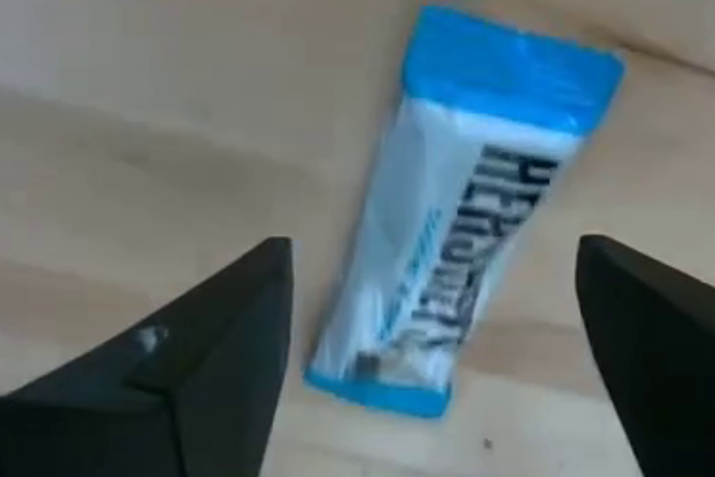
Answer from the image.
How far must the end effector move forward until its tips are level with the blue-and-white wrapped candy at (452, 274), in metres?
0.010 metres
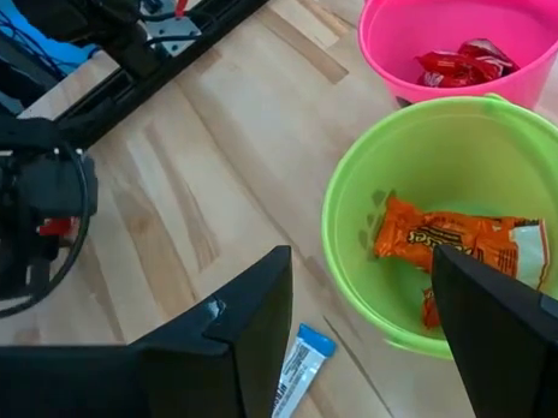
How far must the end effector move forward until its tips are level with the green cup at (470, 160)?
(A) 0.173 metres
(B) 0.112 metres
(A) 0.173 metres
